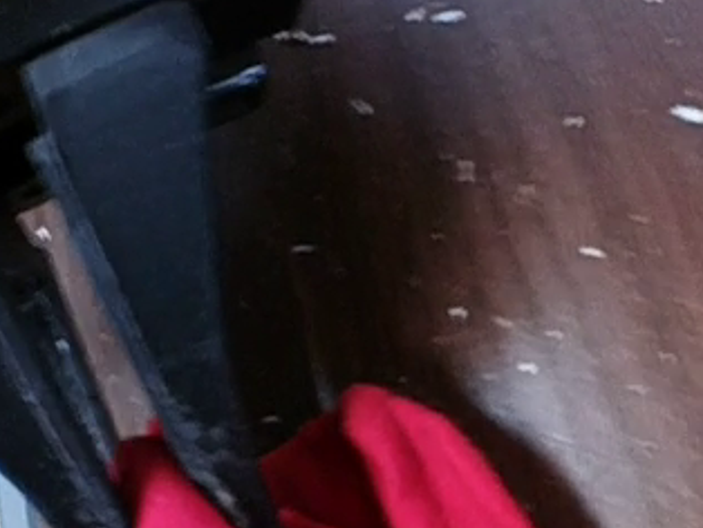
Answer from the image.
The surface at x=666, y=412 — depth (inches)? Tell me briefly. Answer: 3.9 inches from the camera.
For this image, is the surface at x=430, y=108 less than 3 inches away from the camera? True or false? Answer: false
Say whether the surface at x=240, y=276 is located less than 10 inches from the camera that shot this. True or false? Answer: true
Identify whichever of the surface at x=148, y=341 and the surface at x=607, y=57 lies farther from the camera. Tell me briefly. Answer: The surface at x=607, y=57 is farther.
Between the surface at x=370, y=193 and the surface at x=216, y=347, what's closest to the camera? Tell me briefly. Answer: The surface at x=216, y=347 is nearer.
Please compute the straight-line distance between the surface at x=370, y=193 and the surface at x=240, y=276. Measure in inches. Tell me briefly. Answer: I get 1.2 inches.
